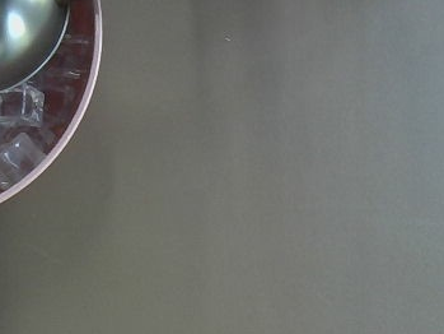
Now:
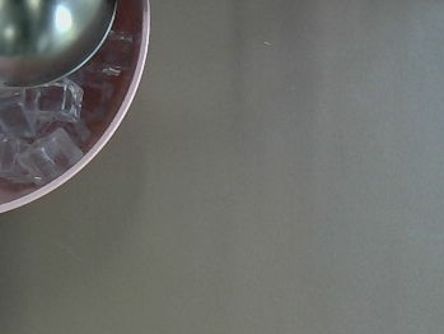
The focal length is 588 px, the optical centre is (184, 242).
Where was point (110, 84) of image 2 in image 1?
[71, 87]
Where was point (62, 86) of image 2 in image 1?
[22, 91]
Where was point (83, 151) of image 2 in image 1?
[45, 153]
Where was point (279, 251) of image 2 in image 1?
[249, 243]
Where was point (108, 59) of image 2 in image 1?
[68, 63]
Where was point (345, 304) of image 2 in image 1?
[317, 291]
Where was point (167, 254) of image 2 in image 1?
[139, 251]
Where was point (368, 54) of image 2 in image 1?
[328, 45]
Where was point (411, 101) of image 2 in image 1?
[373, 89]
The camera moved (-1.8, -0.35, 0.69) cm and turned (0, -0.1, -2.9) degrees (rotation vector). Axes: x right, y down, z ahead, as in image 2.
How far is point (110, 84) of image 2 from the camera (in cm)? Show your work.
In image 1: (71, 87)
Lens distortion: small
Corrected for the turn = (71, 87) rotated by (0, 0.1, 2.9) degrees = (80, 82)
Disparity in x = 80 - 110 = -30 px
Pixels from centre = 80 - 184 = -104 px
Depth = (focal length * move right - pixels from centre * move ahead) / disparity = (588 * (-1.8) - (-104) * 0.69) / (-30) = (-1058.4 - (-71.76)) / (-30) = -986.64 / (-30) = 32.9 cm
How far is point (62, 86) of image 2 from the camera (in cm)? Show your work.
In image 1: (22, 91)
Lens distortion: small
Corrected for the turn = (22, 91) rotated by (0, 0.1, 2.9) degrees = (31, 83)
Disparity in x = 31 - 62 = -31 px
Pixels from centre = 31 - 184 = -153 px
Depth = (focal length * move right - pixels from centre * move ahead) / disparity = (588 * (-1.8) - (-153) * 0.69) / (-31) = (-1058.4 - (-105.57)) / (-31) = -952.83 / (-31) = 30.7 cm
